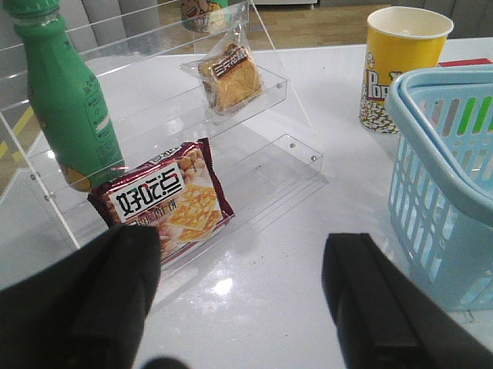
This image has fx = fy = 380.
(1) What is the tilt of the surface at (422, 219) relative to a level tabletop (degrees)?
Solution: 84
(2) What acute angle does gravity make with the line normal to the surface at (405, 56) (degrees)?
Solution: 80
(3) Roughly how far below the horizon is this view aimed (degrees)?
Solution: 44
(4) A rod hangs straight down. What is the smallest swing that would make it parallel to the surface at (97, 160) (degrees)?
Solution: 3
